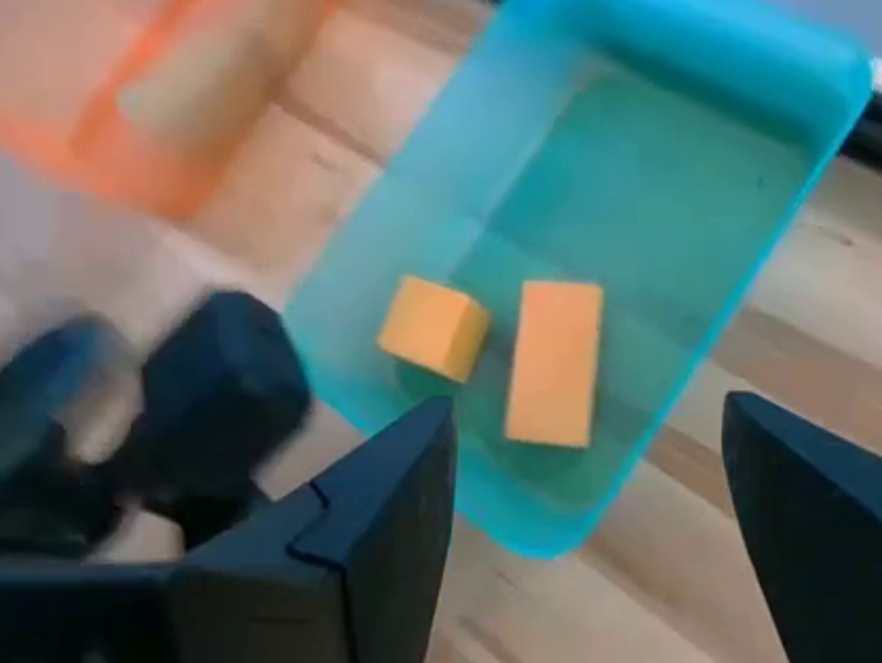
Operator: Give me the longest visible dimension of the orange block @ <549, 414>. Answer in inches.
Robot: 2.4in
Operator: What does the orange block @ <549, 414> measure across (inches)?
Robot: 1.2in
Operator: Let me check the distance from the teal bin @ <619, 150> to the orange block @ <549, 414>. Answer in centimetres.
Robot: 11.7cm
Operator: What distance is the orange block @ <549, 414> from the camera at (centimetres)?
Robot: 25.6cm
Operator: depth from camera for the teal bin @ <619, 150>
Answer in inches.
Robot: 11.5in
